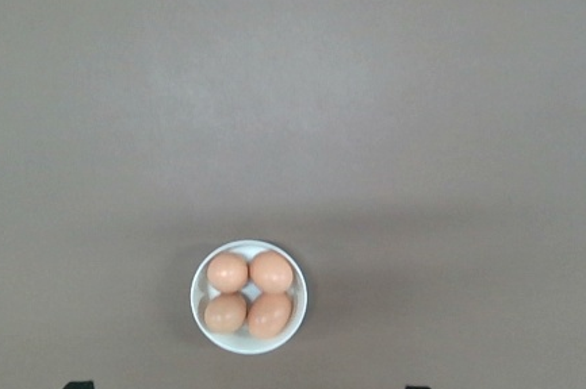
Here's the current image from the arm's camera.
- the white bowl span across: 121 millimetres.
